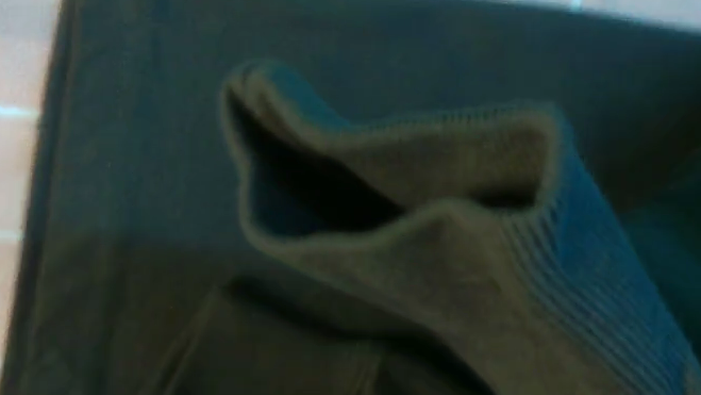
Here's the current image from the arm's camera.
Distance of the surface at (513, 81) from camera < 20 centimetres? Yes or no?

no

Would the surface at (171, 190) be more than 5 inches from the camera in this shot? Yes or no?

yes

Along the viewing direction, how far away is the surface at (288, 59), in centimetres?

~29.2 centimetres

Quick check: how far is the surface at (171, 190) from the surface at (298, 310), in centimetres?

~5.1 centimetres

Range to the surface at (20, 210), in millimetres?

~278 millimetres

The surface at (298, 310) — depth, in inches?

~11.1 inches

